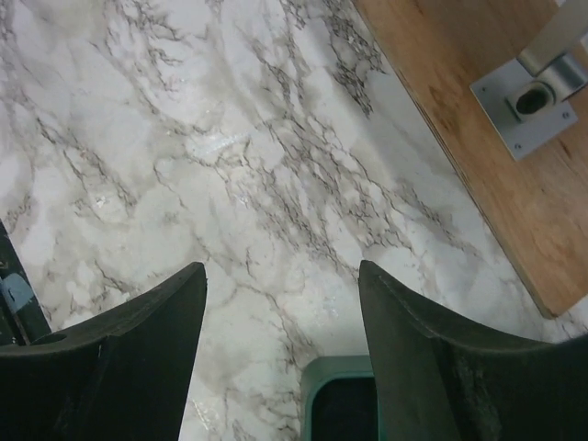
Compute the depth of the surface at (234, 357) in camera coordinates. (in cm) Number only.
35.4

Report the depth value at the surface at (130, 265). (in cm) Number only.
34.8

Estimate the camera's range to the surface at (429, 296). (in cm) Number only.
38.7

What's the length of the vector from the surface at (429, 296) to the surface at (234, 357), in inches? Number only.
8.4

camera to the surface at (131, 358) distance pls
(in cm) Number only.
8.1

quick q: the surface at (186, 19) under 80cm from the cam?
Yes

